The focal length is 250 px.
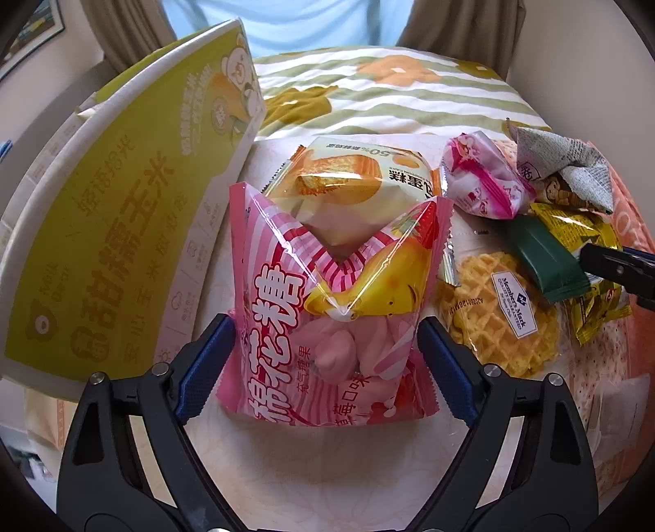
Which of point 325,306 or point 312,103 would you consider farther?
point 312,103

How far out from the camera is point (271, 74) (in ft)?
2.50

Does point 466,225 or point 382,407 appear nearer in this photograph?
point 382,407

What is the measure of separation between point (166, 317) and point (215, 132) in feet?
0.41

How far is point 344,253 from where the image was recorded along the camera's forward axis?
0.12 metres

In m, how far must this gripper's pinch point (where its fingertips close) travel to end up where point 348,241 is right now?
0.04

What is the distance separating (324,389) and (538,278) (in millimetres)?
131

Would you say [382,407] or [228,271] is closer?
[382,407]

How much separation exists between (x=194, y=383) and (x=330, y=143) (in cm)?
13.7

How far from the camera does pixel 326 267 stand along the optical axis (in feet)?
0.29

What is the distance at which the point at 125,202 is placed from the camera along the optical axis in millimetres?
83

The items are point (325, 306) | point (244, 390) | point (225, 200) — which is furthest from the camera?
point (225, 200)

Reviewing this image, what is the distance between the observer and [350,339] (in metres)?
0.08

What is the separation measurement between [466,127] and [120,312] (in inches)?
27.51

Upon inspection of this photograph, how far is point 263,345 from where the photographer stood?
8.9 cm

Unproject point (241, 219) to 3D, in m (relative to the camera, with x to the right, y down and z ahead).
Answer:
(-0.035, -0.014, 0.100)

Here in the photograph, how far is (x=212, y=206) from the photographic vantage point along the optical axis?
158 mm

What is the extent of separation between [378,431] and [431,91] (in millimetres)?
816

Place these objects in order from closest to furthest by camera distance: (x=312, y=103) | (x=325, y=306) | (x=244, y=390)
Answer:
1. (x=325, y=306)
2. (x=244, y=390)
3. (x=312, y=103)

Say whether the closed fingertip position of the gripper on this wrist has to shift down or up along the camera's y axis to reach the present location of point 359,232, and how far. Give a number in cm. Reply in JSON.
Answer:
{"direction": "up", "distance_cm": 4.4}

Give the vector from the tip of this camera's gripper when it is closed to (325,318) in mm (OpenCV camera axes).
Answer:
(0, -14, -51)

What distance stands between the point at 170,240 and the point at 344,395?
11.4cm

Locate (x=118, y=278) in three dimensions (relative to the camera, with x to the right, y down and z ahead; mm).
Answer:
(-90, 11, 80)

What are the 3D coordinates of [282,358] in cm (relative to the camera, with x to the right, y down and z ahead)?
(-1.7, 3.9, 8.6)

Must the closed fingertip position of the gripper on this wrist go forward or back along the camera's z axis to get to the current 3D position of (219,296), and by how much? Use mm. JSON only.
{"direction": "forward", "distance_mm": 29}

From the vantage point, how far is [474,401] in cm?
5.7

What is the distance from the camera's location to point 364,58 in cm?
73.3
